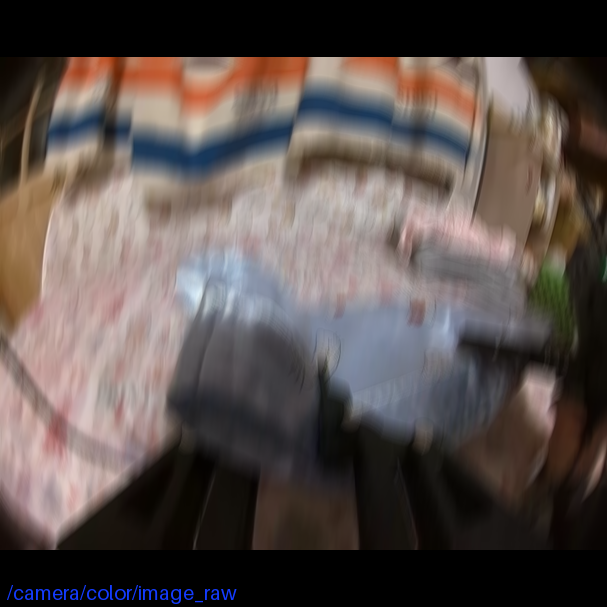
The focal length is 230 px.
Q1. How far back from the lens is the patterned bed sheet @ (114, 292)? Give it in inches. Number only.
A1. 9.2

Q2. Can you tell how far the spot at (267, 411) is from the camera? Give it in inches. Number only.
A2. 2.6

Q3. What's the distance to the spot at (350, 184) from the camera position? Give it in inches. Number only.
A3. 17.4

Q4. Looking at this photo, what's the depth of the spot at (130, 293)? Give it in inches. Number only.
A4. 9.1

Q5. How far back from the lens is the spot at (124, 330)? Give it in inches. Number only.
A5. 7.1

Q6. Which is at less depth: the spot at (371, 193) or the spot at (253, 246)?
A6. spot at (253, 246)

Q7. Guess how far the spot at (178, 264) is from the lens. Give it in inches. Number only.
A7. 12.0

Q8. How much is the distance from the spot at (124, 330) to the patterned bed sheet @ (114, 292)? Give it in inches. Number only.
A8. 4.0

